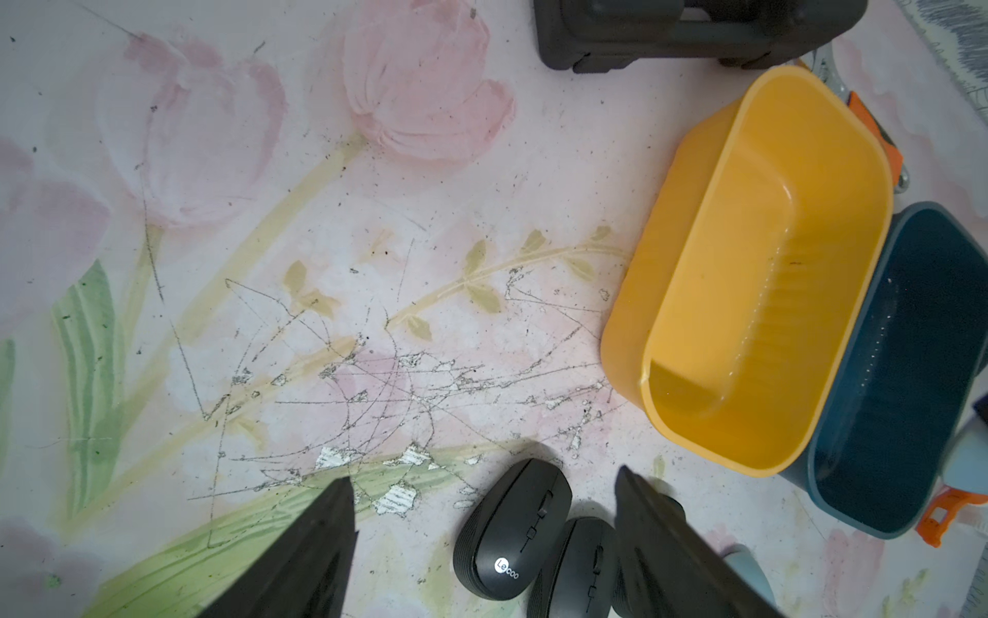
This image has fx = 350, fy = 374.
Want to know: the yellow plastic bin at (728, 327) or the black mouse at (516, 522), nearer the gripper tips?

black mouse

